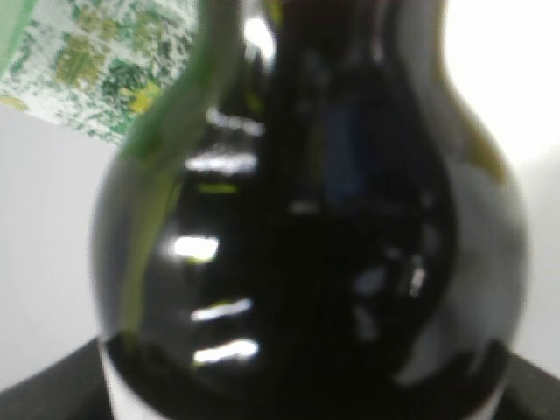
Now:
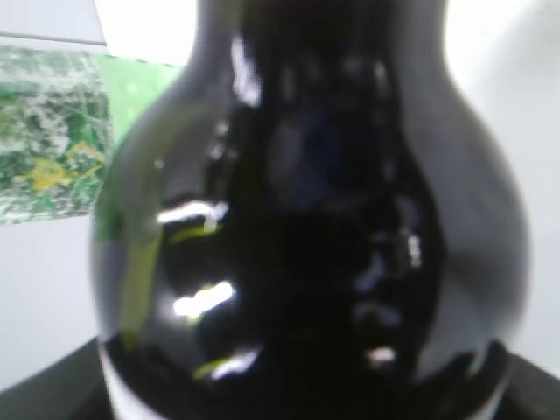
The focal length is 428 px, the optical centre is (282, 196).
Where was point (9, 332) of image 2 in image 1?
out of view
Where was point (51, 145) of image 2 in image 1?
[166, 75]
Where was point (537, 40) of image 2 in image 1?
out of view
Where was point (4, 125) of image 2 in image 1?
[139, 37]
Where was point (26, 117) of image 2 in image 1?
[159, 40]
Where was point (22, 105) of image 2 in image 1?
[160, 27]
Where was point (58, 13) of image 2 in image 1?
out of view
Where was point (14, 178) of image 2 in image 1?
[120, 89]
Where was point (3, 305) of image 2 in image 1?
out of view
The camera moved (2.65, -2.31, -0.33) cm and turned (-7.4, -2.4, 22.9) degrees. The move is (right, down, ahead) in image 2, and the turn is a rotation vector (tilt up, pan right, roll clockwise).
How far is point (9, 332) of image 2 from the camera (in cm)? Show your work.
Match in image 1: out of view, so can't triangulate
Depth ≈ 30.4 cm
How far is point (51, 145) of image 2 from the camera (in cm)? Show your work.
Match in image 1: (166, 75)
Lens distortion: small
Corrected for the turn = (166, 75) rotated by (7.4, 2.4, -22.9) degrees = (131, 70)
Disparity in x = 131 - 51 = 80 px
Pixels from centre = 131 - 282 = -151 px
Depth = (focal length * move right - pixels from centre * move ahead) / disparity = (428 * 2.65 - (-151) * (-0.33)) / 80 = (1134.2 - 49.83) / 80 = 1084.37 / 80 = 13.6 cm
